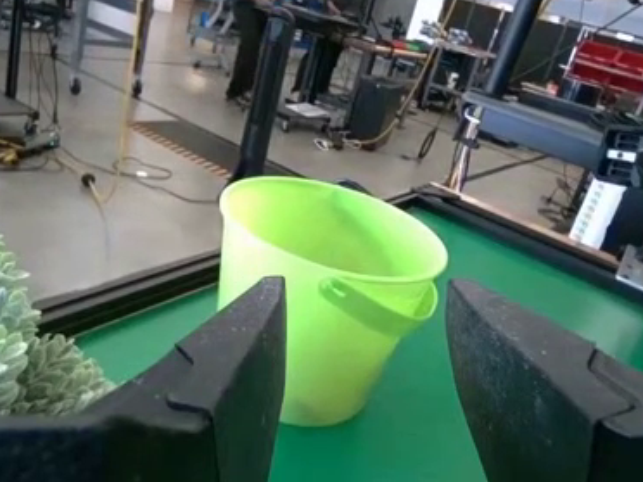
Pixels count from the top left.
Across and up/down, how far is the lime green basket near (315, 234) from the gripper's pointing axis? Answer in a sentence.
Move 1.3cm left and 11.2cm down.
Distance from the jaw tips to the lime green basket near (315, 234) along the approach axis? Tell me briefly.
29.9cm more.
